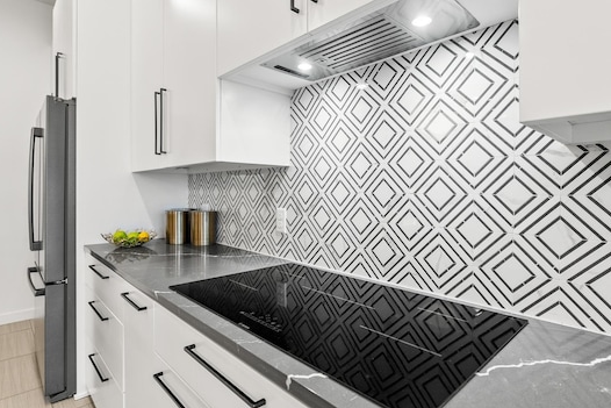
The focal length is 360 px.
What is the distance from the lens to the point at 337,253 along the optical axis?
144 cm

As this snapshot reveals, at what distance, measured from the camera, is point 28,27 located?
325cm

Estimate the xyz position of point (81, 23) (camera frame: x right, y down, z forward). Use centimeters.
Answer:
(-125, -101, 204)

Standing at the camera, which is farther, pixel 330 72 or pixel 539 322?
pixel 330 72

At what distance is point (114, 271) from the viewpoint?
160 centimetres

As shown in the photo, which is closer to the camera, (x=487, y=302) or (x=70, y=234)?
(x=487, y=302)

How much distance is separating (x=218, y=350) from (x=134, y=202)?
1628 mm

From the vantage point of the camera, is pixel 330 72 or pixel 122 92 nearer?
pixel 330 72

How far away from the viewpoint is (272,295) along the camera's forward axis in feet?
3.93

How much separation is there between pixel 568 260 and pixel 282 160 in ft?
3.66

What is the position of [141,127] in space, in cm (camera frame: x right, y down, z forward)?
(-93, -44, 209)

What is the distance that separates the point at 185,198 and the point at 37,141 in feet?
2.88

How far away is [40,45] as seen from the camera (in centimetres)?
330

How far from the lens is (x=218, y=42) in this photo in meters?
1.38

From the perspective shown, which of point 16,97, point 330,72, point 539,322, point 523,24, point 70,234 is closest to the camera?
point 523,24

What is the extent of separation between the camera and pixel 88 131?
207 cm

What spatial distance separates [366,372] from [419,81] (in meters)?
0.88

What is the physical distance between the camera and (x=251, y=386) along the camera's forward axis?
782mm

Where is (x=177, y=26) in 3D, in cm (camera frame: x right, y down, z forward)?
(-59, -82, 167)

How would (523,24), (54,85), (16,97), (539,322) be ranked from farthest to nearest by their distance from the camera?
(16,97) > (54,85) > (539,322) > (523,24)

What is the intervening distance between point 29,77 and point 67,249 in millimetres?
2189

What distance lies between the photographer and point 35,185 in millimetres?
2248

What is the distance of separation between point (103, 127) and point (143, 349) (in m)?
1.37
